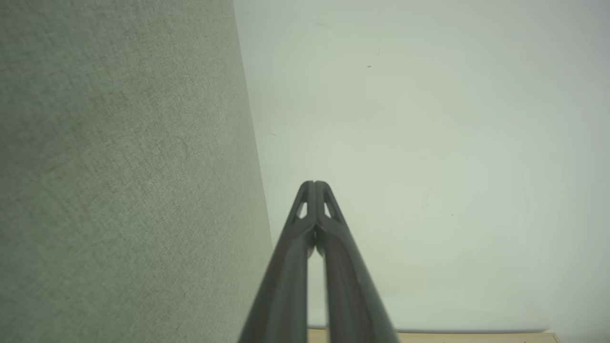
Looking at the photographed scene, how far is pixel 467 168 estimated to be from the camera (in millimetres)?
529

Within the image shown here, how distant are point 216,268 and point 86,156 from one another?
0.660 ft

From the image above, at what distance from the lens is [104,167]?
0.133 meters

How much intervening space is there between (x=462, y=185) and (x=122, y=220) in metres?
0.642

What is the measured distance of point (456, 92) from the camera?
461 mm

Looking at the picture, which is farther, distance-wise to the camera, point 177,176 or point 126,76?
point 177,176

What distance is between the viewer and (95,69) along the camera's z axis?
0.405 feet

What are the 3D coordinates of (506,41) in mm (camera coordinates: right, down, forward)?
(381, -264, 416)

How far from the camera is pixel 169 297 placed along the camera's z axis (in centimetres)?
19.6

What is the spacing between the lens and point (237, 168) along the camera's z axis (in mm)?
346

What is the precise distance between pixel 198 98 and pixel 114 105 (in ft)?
0.334

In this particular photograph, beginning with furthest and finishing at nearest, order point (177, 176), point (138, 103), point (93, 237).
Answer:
point (177, 176)
point (138, 103)
point (93, 237)

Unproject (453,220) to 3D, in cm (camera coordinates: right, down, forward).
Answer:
(38.9, 10.5, 59.5)

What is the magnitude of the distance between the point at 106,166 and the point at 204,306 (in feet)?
0.631

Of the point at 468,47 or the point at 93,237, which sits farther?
the point at 468,47

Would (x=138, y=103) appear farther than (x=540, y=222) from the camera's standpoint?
No

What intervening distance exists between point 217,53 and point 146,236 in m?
0.213

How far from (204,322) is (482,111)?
2.015 feet

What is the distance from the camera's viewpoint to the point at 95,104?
0.410ft

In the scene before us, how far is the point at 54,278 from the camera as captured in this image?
0.363 feet

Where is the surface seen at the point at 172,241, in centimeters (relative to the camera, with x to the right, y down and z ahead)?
(-11.5, 5.3, 19.6)

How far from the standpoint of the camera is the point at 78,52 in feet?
0.373

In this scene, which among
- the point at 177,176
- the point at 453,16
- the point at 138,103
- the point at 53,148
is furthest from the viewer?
the point at 453,16
